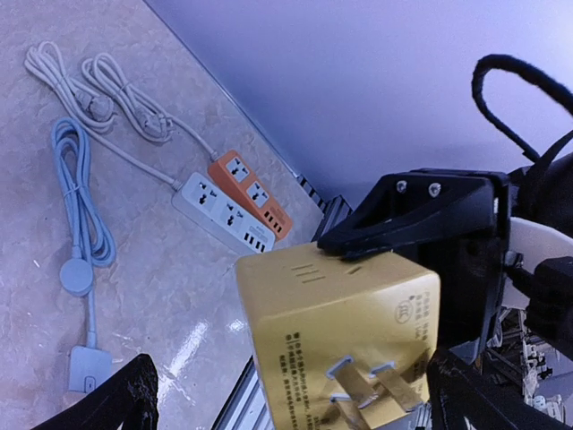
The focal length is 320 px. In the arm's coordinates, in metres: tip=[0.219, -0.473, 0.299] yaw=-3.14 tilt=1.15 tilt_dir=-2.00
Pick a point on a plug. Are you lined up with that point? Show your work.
Plug: pixel (90, 363)
Spot straight below the gripper: (291, 372)
Offset right in the image ≈ -0.023 m
Offset up in the image ≈ -0.003 m
Image right, in the arm's axes = (cos(yaw), sin(yaw)) = (cos(-3.14), sin(-3.14)) = (-1.000, -0.002)
Image up, in the arm's axes = (-sin(yaw), cos(yaw)) = (0.002, -1.000)
Move = offset right × image right + offset up × image up = -0.023 × (-1.000, -0.002) + (-0.003) × (0.002, -1.000) = (0.023, 0.003) m
Target = tip + move = (0.219, -0.473) + (0.023, 0.003) = (0.242, -0.470) m
Length of the move = √(0.023² + 0.003²) = 0.023 m
Lined up (within 0.02 m)? 0.023 ≥ 0.02, so no
